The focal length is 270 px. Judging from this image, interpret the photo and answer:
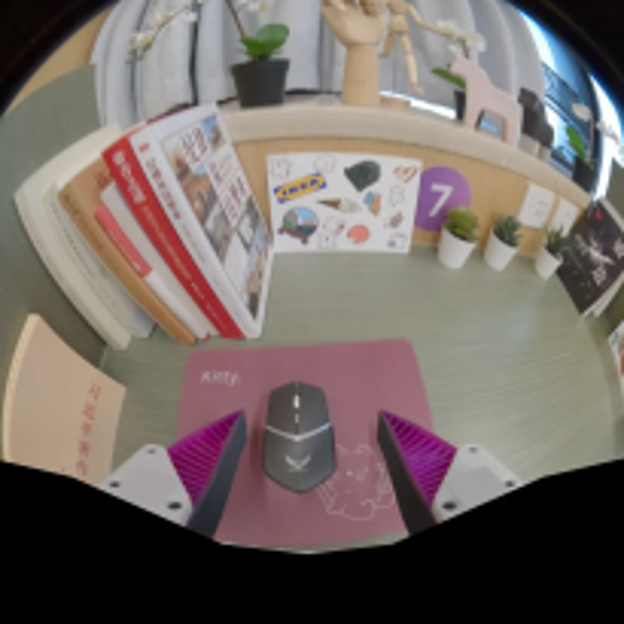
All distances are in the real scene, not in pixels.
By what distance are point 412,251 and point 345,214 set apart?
5.17 inches

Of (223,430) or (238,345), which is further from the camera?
(238,345)

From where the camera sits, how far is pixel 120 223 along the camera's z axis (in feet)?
0.567

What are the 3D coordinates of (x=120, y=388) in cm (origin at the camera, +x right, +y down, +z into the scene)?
(-23.2, 9.2, 25.1)

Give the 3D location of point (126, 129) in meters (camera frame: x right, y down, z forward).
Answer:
(-0.491, -0.487, 0.432)

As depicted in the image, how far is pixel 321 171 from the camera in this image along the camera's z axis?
1.048 feet

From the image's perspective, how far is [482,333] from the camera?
30.5 centimetres

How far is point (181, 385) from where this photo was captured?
268mm

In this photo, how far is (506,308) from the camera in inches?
13.05

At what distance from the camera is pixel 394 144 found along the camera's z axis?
290 millimetres

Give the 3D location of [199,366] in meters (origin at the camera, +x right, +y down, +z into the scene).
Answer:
(-0.128, 0.062, 0.280)

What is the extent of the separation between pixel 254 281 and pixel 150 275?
0.122 meters

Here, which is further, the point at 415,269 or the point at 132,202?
the point at 415,269

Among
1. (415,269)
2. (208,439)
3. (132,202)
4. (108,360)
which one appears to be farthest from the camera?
(415,269)

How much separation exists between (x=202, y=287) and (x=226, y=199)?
0.099 metres

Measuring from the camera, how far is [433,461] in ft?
0.305

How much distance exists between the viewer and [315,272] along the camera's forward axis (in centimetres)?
37.5

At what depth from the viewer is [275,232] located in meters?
0.380

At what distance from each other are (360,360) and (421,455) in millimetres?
184

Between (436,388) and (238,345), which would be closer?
(436,388)

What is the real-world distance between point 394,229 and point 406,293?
0.104 m

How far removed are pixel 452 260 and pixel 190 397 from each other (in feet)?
1.341

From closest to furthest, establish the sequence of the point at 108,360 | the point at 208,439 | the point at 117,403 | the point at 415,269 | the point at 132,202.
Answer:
the point at 208,439, the point at 132,202, the point at 117,403, the point at 108,360, the point at 415,269
